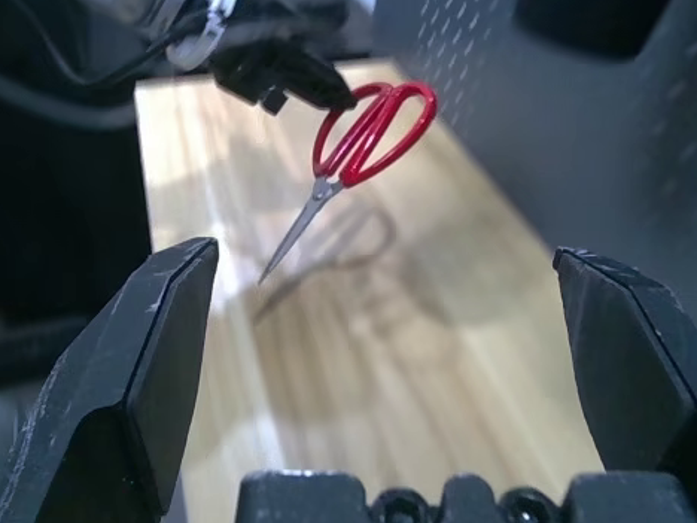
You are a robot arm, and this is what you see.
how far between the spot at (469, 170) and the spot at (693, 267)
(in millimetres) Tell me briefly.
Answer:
About 235 millimeters apart.
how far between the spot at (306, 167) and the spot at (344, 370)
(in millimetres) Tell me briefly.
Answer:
About 213 millimeters apart.
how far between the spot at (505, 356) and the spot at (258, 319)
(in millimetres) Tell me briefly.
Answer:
About 163 millimeters apart.
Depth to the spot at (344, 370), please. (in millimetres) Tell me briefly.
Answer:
I'd say 368 millimeters.
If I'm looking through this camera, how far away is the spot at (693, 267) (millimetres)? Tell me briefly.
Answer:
Somewhere near 336 millimeters.
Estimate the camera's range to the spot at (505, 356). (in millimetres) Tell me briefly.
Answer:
385 millimeters or so.
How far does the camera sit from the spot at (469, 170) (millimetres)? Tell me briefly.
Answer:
537 millimeters from the camera.
